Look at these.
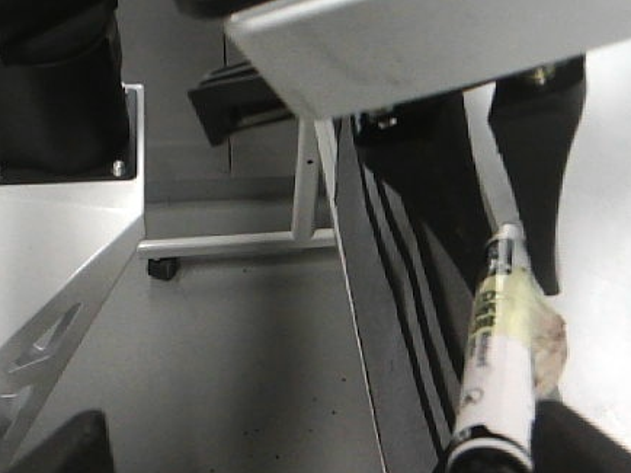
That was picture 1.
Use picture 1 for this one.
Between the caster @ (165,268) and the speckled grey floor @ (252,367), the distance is 24.8 centimeters.
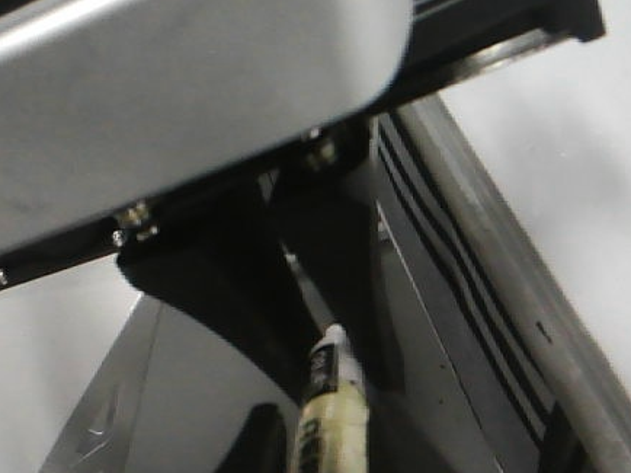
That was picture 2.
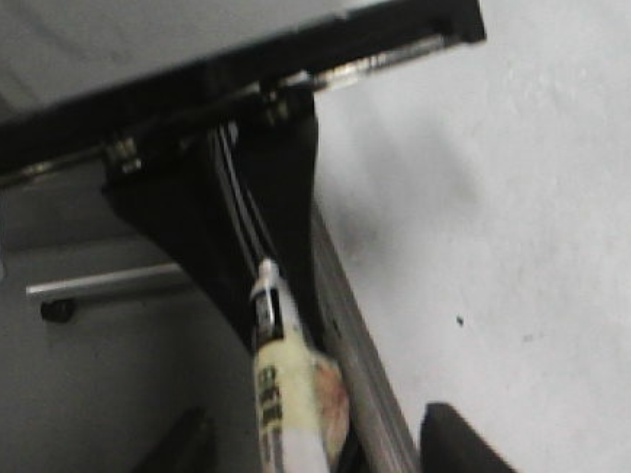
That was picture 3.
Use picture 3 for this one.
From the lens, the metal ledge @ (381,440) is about 27.3 centimeters away.
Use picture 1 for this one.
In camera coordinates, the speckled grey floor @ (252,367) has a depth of 117.5 centimeters.
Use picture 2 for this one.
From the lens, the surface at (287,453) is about 11.2 centimeters away.
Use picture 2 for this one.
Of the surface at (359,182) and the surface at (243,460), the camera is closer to the surface at (243,460).
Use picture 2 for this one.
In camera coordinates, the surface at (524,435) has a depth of 45.5 centimeters.
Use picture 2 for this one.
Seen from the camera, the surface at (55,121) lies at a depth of 7.4 centimeters.
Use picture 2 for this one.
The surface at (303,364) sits 18.2 centimeters from the camera.
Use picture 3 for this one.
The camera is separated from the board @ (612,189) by 25.2 centimeters.
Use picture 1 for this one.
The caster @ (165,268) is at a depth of 127.2 centimeters.
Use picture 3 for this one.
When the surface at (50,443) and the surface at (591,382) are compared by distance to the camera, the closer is the surface at (591,382).
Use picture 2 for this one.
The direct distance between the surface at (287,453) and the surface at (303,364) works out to 7.1 centimeters.
